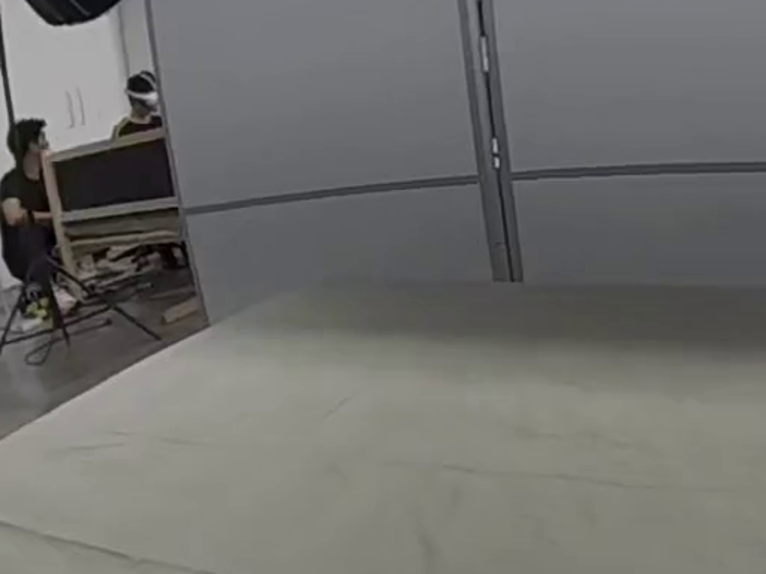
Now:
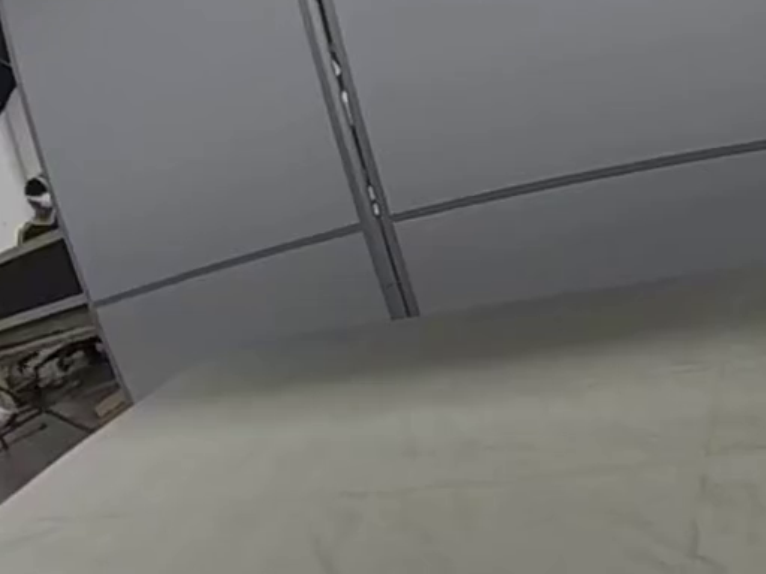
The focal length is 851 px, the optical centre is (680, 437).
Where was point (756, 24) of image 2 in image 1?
out of view
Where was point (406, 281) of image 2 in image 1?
[515, 243]
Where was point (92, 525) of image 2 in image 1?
[159, 447]
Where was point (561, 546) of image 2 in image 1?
[698, 572]
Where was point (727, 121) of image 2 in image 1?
out of view
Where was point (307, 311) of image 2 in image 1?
[406, 256]
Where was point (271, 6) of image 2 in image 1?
out of view
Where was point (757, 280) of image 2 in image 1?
out of view
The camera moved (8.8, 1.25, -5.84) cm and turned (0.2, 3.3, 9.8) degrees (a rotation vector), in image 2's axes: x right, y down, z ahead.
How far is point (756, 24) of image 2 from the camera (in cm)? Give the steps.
Match in image 1: out of view, so can't triangulate
Estimated depth ~ 143.9 cm
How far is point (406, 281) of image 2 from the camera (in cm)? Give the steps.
Match in image 1: (515, 243)
Lens distortion: too large to triangulate
Estimated depth ~ 177.8 cm
